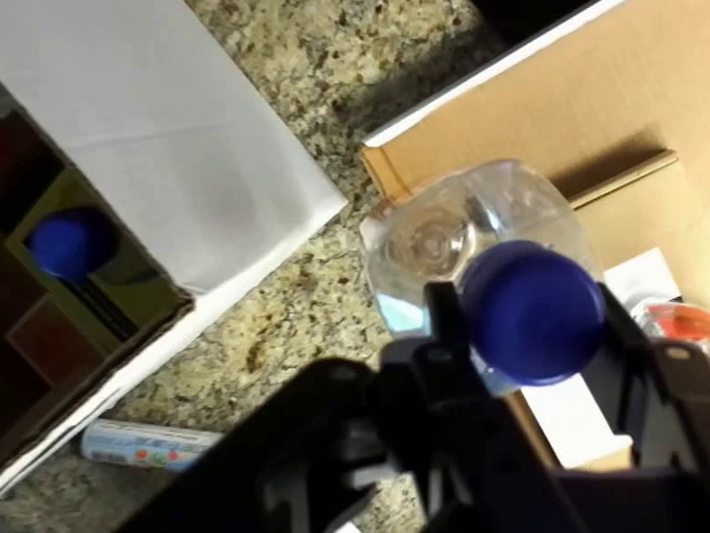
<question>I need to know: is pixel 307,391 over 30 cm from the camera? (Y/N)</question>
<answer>N</answer>
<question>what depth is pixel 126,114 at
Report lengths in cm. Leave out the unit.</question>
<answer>30.3</answer>
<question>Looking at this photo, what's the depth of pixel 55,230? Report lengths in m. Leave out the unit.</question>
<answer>0.292</answer>
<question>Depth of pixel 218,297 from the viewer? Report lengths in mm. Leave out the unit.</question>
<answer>296</answer>
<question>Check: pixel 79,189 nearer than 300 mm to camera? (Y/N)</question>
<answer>N</answer>
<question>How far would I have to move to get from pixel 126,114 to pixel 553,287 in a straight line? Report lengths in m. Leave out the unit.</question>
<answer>0.228</answer>
